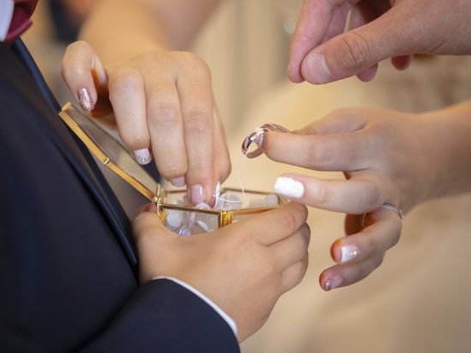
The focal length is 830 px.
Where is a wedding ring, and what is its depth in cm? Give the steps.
Position in the image: (258, 139)
Edge pixels: (242, 153), (279, 124)
Apparent size = sqrt((279 - 242)**2 + (153 - 124)**2) = 47 px
Physical size ~ 2.3 cm
Depth = focal length * physical size / apparent size = 830 * 2.3 / 47 = 40.6 cm
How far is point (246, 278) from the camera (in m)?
0.371
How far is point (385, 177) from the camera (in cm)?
44.2
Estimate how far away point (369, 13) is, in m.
0.488
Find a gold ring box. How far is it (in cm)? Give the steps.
Position in the image: (156, 193)
Edge pixels: (59, 114), (236, 220)
Apparent size = sqrt((236 - 59)**2 + (220 - 114)**2) = 206 px
Physical size ~ 9.9 cm
Depth = focal length * physical size / apparent size = 830 * 9.9 / 206 = 39.9 cm
